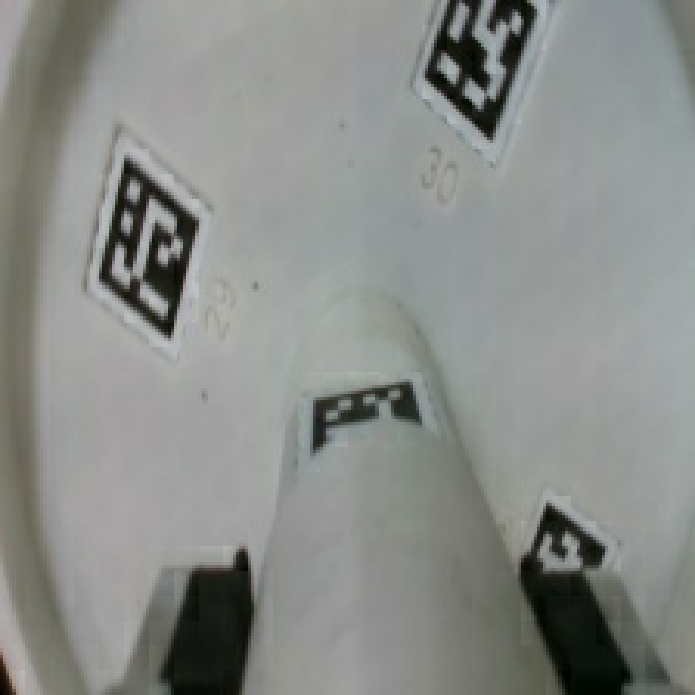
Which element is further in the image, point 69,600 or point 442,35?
point 69,600

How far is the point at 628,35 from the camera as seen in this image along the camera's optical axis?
119 mm

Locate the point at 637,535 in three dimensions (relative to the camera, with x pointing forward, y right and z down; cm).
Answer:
(14.1, 8.2, 3.1)

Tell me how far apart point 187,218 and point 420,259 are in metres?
0.060

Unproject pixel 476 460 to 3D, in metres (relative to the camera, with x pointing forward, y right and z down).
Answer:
(0.136, 0.034, 0.019)

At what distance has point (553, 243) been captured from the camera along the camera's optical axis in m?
0.126

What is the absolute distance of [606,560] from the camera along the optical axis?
14.2 centimetres

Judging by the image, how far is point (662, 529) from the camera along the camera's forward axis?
0.462ft

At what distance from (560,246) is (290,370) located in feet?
0.238

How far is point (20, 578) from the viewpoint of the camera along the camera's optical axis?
0.137 m

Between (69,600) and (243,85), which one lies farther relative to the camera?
(69,600)

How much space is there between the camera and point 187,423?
0.133 meters

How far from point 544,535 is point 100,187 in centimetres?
13.0

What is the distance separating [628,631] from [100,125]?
0.126m

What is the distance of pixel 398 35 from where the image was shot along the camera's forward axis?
0.388ft

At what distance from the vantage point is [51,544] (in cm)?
13.7

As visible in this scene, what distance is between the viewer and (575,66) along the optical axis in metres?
0.120

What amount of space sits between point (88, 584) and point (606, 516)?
14.7 cm

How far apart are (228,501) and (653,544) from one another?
12.2 centimetres

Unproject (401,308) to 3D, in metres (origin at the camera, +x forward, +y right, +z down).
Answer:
(0.128, 0.013, -0.005)
